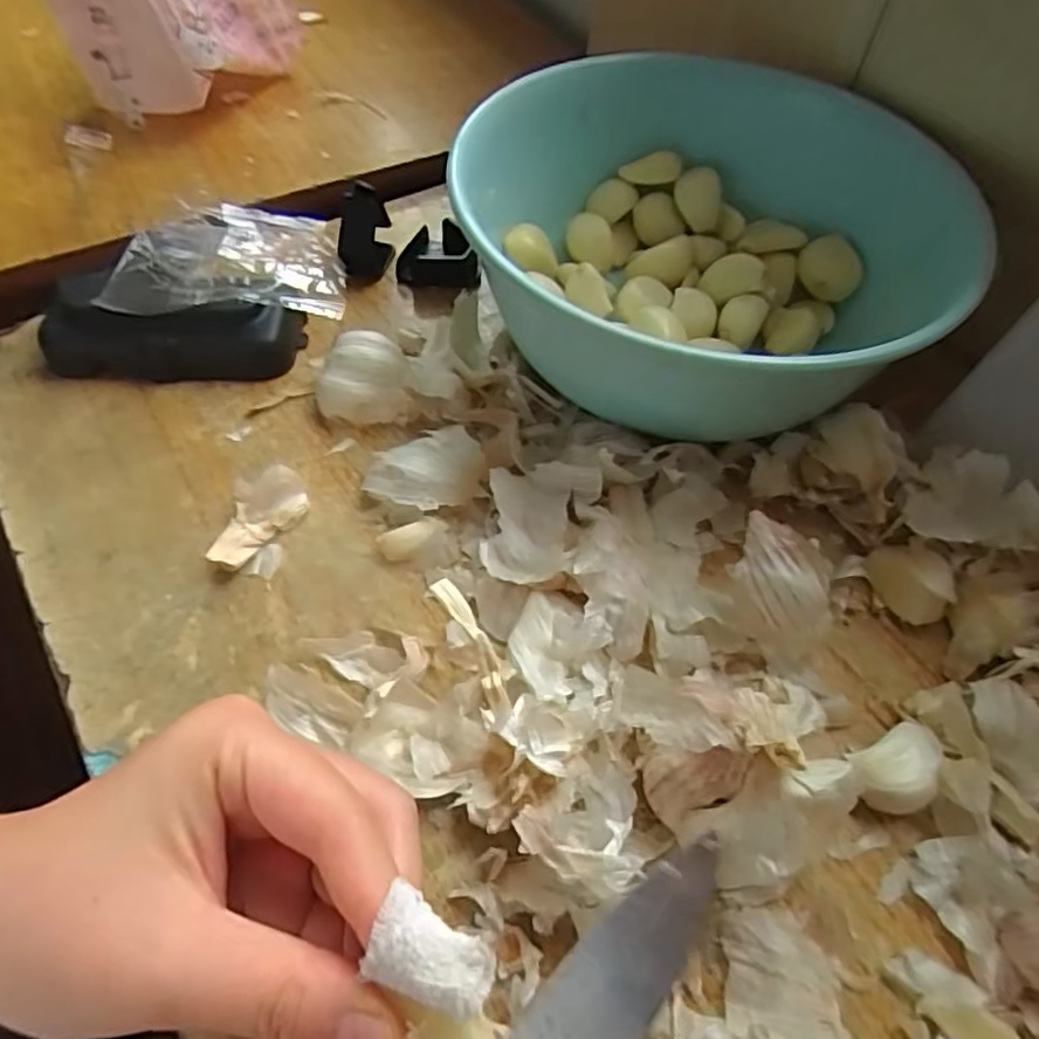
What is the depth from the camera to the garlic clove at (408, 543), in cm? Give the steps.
Edges: (377, 548), (441, 525)
Real span across the line of sight ≈ 2.5 cm
Apparent span = √((441 - 377)² + (548 - 525)²) = 68 px
Focal length ≈ 720 px
Distance = focal length · real span / apparent span = 720 · 2.5 / 68 = 26.5 cm
